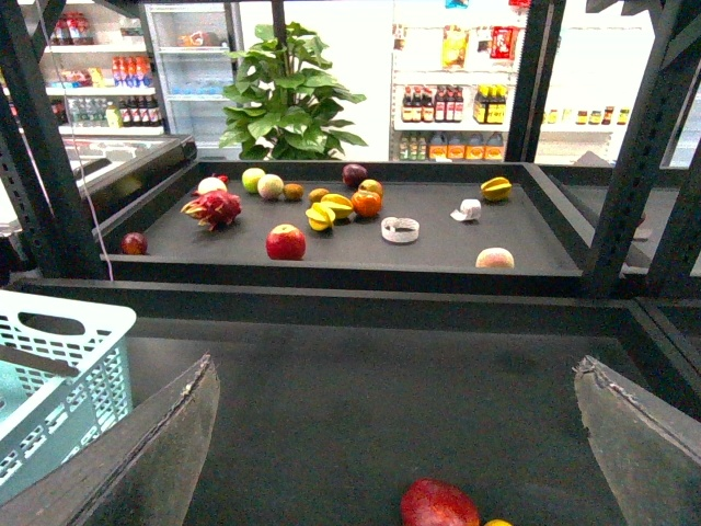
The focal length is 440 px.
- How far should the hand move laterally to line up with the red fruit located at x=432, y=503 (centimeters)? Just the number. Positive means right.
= 8.0
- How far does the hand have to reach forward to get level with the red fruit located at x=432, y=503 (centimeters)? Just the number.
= 20.5
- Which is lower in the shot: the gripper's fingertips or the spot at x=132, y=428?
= the spot at x=132, y=428
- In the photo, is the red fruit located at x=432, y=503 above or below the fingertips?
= below
